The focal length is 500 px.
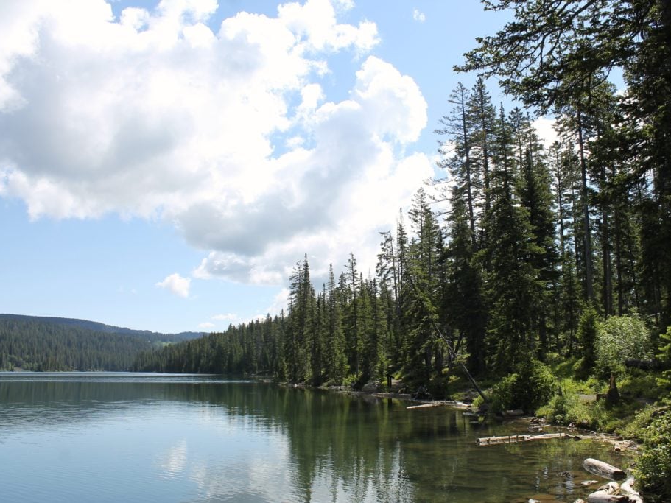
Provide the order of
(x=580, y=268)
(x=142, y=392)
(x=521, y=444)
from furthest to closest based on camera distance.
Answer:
1. (x=142, y=392)
2. (x=580, y=268)
3. (x=521, y=444)

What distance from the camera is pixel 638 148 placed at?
1310 centimetres

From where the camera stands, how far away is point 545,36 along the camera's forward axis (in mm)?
12423

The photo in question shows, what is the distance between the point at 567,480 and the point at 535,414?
552 inches

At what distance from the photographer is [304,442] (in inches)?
1030

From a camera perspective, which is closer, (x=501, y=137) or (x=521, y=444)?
(x=521, y=444)

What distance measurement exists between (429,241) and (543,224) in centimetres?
1930

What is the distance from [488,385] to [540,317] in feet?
21.1

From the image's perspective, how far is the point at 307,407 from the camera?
44.8 meters

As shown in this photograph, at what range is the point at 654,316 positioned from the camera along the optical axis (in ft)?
92.2

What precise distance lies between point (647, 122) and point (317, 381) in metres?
69.4

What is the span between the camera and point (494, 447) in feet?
68.2

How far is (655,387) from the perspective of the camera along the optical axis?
2121cm

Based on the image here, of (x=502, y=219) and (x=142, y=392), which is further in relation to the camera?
(x=142, y=392)

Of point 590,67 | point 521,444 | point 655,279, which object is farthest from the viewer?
point 655,279

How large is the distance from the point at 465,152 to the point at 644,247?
19706 millimetres

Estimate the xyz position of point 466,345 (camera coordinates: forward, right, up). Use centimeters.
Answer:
(4471, 1178, -839)

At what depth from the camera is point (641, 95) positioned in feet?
42.9

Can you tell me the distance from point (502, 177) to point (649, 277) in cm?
1270

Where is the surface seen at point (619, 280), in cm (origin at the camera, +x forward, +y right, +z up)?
(4445, 2555, -259)

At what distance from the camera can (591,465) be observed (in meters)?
15.0

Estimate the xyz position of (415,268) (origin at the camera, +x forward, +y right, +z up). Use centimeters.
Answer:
(4865, 784, -165)
